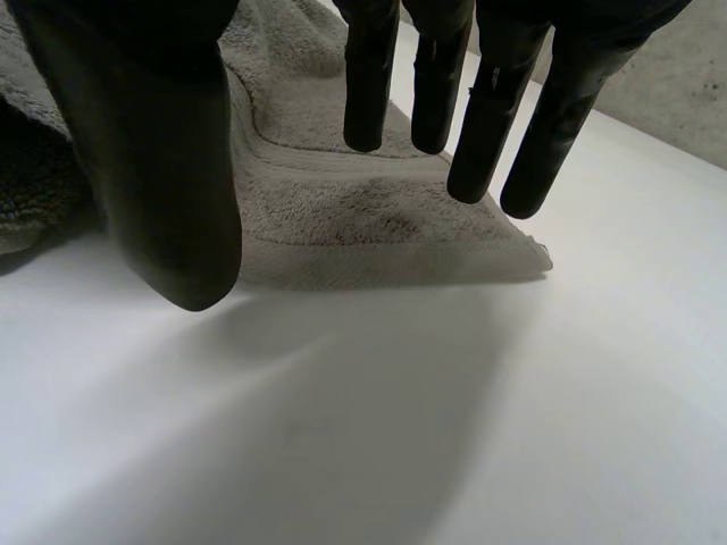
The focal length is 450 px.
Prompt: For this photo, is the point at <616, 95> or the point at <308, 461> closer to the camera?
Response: The point at <308, 461>

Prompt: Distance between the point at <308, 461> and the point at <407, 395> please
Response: 3.9cm

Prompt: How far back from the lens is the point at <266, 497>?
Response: 11.8cm

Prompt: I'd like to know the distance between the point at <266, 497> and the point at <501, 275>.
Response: 14.1cm

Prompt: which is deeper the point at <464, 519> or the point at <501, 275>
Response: The point at <501, 275>

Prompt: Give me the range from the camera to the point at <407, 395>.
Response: 14.8cm

